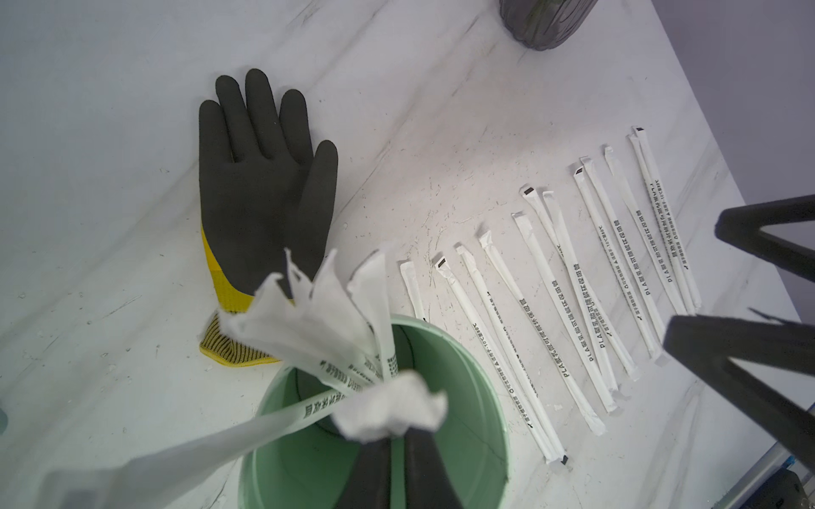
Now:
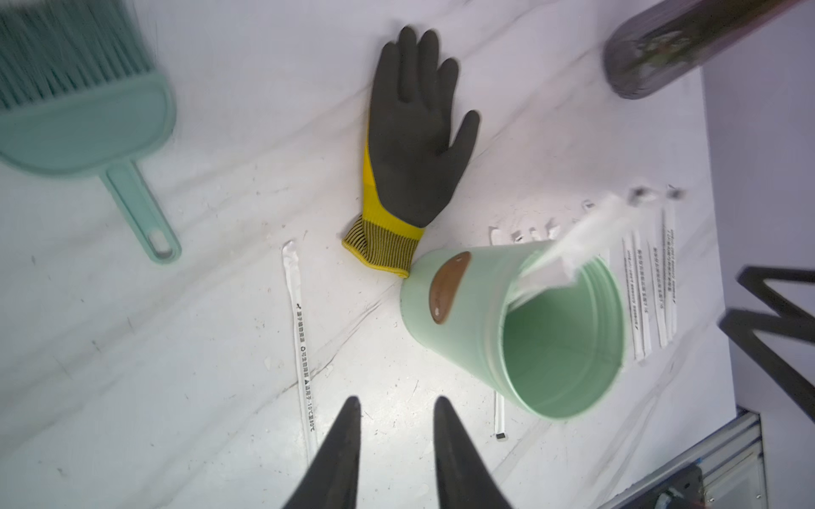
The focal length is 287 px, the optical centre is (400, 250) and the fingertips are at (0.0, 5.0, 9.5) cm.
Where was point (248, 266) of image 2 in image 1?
[93, 410]
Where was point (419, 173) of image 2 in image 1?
[282, 232]
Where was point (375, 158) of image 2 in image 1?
[214, 239]
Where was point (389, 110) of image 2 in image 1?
[221, 178]
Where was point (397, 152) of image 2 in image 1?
[244, 221]
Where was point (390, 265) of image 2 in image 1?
[262, 356]
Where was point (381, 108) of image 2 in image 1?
[210, 180]
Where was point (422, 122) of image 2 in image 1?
[269, 175]
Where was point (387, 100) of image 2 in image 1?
[215, 167]
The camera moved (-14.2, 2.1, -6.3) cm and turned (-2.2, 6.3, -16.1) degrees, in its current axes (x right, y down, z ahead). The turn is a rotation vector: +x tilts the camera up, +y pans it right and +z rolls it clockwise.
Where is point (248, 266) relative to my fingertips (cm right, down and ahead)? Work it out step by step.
Same point in image 1: (93, 410)
Lens distortion: small
With the camera's turn undone = (93, 410) rotated by (2.2, -6.3, 16.1) degrees = (-15, 311)
Shift in x = -15 − 248 = -263 px
Pixels from centre = -15 − 400 = -415 px
Depth = (focal length × move right − pixels from centre × move ahead) / shift = (287 × (-14.2) − (-415) × (-6.3)) / (-263) = (-4075.4 − 2614.5) / (-263) = -6689.9 / (-263) = 25.4 cm
Right of the camera = (x − centre x) × depth / focal length = (248 − 400) × 25.4 / 287 = -13.5 cm
Down from the camera = (y − centre y) × depth / focal length = (266 − 250) × 25.4 / 287 = 1.4 cm
From the fingertips = (right, down, depth) − fingertips = (-13.5, 1.4, 25.4) − (0.0, 5.0, 9.5) = (-13.5, -3.6, 15.9) cm
Between the fingers? no
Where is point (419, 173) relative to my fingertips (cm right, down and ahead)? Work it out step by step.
Same point in image 1: (282, 232)
Lens distortion: small
With the camera's turn undone = (282, 232) rotated by (2.2, -6.3, 16.1) degrees = (255, 181)
Shift in x = 255 − 419 = -164 px
Pixels from centre = 255 − 400 = -145 px
Depth = (focal length × move right − pixels from centre × move ahead) / shift = (287 × (-14.2) − (-145) × (-6.3)) / (-164) = (-4075.4 − 913.5) / (-164) = -4988.9 / (-164) = 30.4 cm
Right of the camera ≈ 1.9 cm
Down from the camera ≈ -7.7 cm
From the fingertips = (right, down, depth) − fingertips = (1.9, -7.7, 30.4) − (0.0, 5.0, 9.5) = (1.9, -12.7, 20.9) cm
Between the fingers? no
